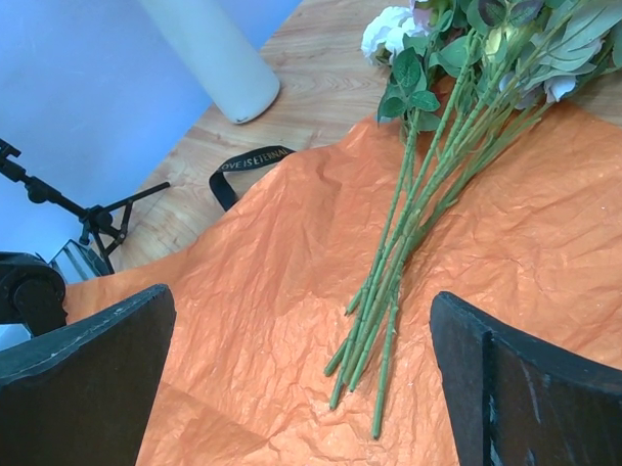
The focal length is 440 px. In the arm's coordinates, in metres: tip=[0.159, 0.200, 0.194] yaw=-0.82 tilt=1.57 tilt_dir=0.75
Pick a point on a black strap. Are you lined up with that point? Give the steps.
Black strap: at (266, 155)
Going straight down, the gripper lands at: (456, 436)
Error right in the picture ≈ -0.172 m
Error up in the picture ≈ 0.364 m
Picture right, in the arm's axes = (cos(yaw), sin(yaw)) = (cos(-0.82), sin(-0.82)) = (0.682, -0.731)
Picture up, in the arm's axes = (-sin(yaw), cos(yaw)) = (0.731, 0.682)
Move = error right × picture right + error up × picture up = -0.172 × (0.682, -0.731) + 0.364 × (0.731, 0.682) = (0.149, 0.374) m
New position = tip + move = (0.159, 0.200) + (0.149, 0.374) = (0.308, 0.574) m
Distance to move = √(0.149² + 0.374²) = 0.403 m
Lined up (within 0.02 m)? 0.403 ≥ 0.02, so no
